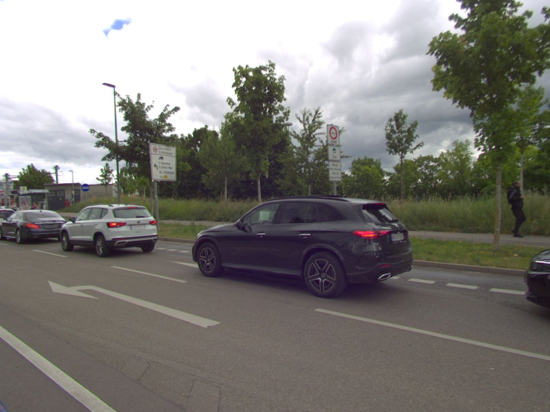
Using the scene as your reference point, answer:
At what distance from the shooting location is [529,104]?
882 cm

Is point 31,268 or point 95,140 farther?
point 95,140

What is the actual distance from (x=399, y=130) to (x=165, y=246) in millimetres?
12461

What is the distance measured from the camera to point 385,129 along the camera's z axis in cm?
1881

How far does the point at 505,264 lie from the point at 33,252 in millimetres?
14470

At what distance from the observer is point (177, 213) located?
26837 mm

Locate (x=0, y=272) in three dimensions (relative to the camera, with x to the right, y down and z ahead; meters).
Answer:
(-6.80, 1.59, 8.91)

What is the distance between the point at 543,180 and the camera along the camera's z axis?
4168cm

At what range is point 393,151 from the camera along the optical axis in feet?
61.7

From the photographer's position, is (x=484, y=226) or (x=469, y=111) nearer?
(x=469, y=111)

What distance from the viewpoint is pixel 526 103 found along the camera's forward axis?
8.86 m

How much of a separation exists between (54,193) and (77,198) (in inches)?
117

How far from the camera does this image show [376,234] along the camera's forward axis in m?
5.63

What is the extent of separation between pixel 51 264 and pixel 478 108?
41.8ft

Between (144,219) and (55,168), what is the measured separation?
6734 cm

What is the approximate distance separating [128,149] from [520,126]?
53.8ft

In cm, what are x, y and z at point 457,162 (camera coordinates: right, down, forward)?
(3757, -867, 7684)

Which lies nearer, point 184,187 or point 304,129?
point 304,129

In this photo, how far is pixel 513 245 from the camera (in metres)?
10.3

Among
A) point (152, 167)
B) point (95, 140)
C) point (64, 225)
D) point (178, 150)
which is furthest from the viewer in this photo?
point (178, 150)

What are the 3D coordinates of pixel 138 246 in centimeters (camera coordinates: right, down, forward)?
(-426, 123, 1136)

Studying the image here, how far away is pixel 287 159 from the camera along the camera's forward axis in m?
24.7

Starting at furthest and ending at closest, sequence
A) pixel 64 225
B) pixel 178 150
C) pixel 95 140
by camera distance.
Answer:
pixel 178 150
pixel 95 140
pixel 64 225
